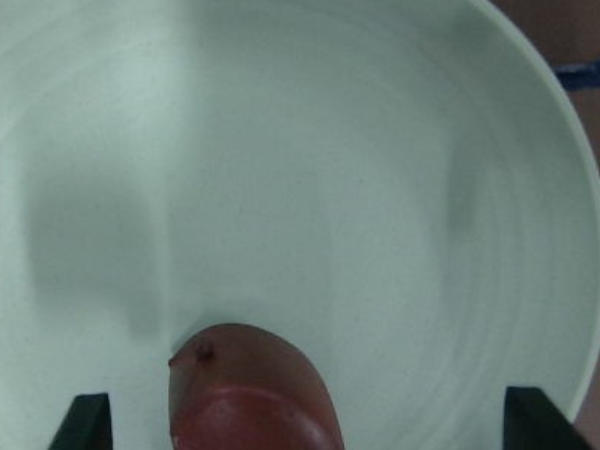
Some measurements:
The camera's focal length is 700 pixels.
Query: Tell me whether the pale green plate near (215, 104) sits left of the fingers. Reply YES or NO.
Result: YES
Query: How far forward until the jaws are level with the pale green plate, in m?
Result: 0.026 metres along the approach axis.
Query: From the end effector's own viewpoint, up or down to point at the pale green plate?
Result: Shift up.
